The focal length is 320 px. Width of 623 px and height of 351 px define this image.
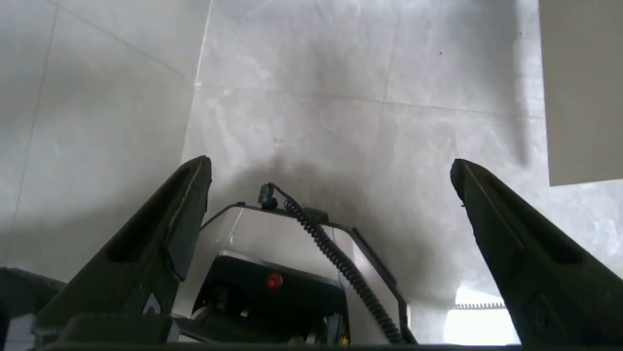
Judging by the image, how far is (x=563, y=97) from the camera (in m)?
0.492

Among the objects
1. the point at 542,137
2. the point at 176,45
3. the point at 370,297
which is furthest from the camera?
the point at 176,45

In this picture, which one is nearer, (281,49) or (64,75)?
(64,75)

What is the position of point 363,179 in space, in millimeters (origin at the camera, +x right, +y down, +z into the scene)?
(134, 14, 791)

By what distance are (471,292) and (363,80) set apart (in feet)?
1.837

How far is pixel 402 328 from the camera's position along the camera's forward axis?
1.672 feet

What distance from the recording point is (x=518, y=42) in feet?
2.348

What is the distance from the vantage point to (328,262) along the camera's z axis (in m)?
0.536

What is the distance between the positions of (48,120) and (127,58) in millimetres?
226

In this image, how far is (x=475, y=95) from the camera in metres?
0.732

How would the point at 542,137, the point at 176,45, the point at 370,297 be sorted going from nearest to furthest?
the point at 370,297 → the point at 542,137 → the point at 176,45

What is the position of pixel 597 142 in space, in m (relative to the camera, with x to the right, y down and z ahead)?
(0.373, -0.041, 0.409)

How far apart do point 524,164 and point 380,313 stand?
1.531 ft

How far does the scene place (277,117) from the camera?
87.6cm

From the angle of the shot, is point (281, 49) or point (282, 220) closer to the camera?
point (282, 220)

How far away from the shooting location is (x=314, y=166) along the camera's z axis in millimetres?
832

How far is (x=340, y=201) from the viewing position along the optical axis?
0.804 meters

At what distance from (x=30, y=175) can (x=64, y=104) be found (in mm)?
150

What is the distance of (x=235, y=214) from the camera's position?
1.991ft

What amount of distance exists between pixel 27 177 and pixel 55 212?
0.293 feet

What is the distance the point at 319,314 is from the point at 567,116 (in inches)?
19.71

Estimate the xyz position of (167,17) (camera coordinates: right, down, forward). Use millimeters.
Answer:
(-368, -409, 823)

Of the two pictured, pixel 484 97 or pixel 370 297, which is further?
pixel 484 97
